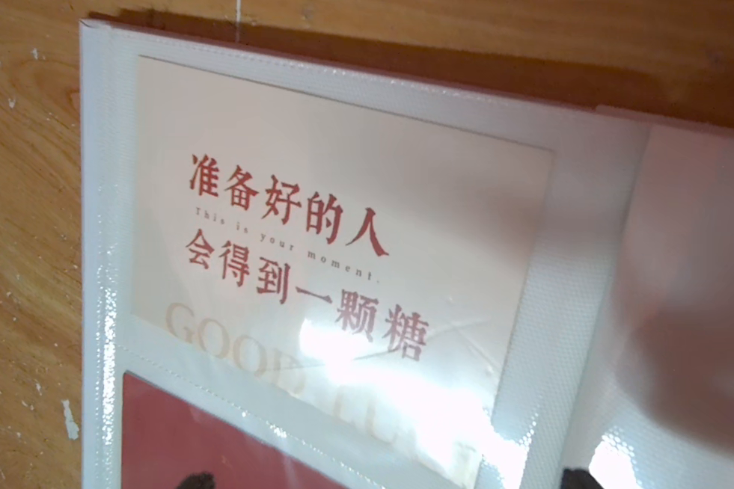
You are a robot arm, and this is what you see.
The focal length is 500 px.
would the card at (337, 230) be more than 4cm across
(Y/N) Y
What's the z-distance of the card at (337, 230) from the camera? Reply in plain English. The camera is 15.4cm from the card at (337, 230).
